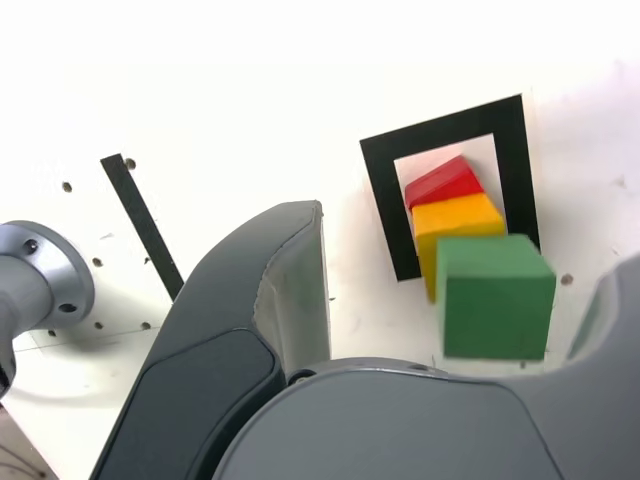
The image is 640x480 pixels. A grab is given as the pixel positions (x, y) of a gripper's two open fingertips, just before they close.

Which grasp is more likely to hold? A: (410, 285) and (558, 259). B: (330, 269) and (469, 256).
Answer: A

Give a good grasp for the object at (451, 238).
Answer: [[406, 285], [561, 249]]

